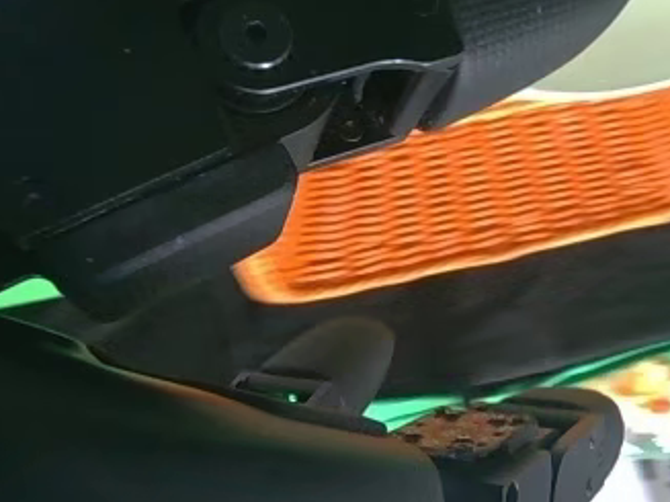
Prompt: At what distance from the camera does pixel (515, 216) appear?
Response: Maybe 469 mm.

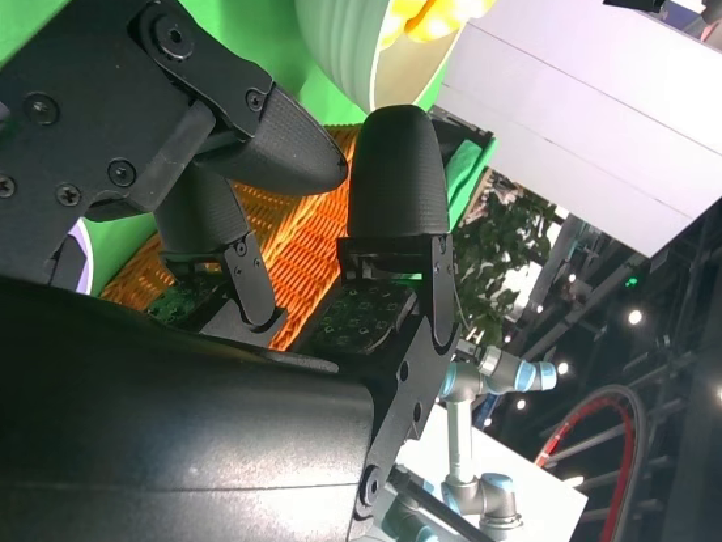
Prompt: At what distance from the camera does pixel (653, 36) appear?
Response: Maybe 2039 mm.

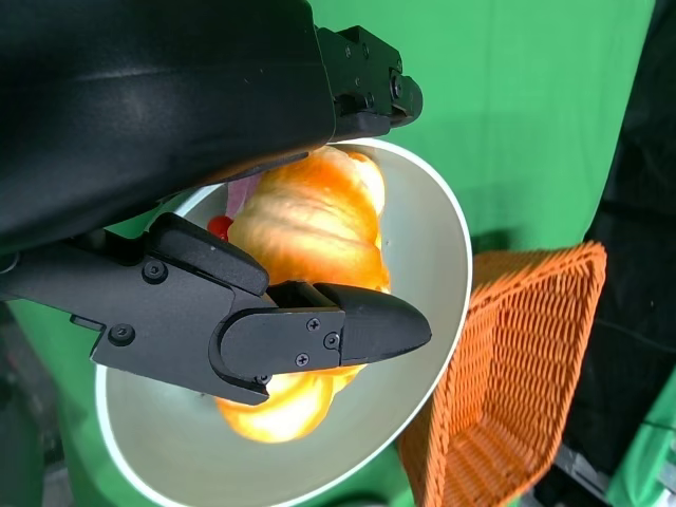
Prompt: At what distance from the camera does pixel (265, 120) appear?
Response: Maybe 83 mm.

